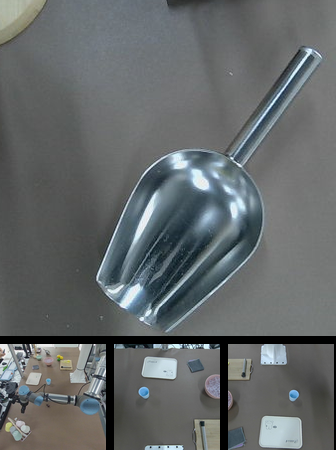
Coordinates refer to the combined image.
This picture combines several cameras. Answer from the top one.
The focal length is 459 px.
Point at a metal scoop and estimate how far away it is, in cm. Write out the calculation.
Location: (186, 233)
Opposite edges: (187, 149), (263, 225)
Span in pixels = √((263 − 187)² + (225 − 149)²) = 107 px
Physical span ≈ 7.8 cm
Distance from the camera = focal length × physical span ÷ span in pixels = 459 × 7.8 ÷ 107 = 33.5 cm
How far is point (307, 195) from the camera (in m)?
0.373
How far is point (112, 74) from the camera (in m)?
0.384
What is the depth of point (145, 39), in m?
0.385
